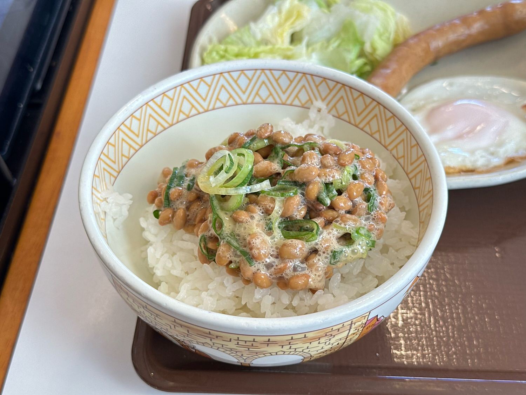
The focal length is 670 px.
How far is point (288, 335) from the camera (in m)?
0.218
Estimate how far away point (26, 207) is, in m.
0.333
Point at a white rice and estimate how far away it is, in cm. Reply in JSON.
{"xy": [274, 300], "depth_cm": 25.1}
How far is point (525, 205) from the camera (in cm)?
31.5
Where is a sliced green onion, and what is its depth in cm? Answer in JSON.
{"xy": [232, 174], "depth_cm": 25.5}
